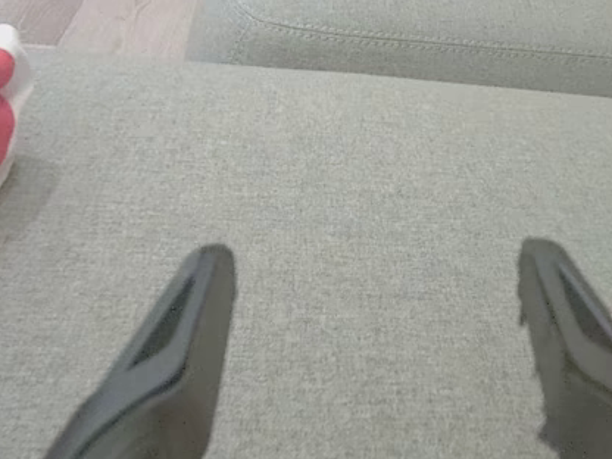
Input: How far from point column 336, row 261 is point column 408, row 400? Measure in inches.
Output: 2.6 in
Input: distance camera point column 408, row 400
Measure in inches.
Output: 8.6 in
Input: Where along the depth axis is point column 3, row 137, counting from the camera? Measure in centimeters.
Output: 27.8 cm
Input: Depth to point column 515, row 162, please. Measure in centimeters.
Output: 33.5 cm
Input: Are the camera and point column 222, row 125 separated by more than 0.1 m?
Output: yes
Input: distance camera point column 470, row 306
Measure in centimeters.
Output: 25.1 cm
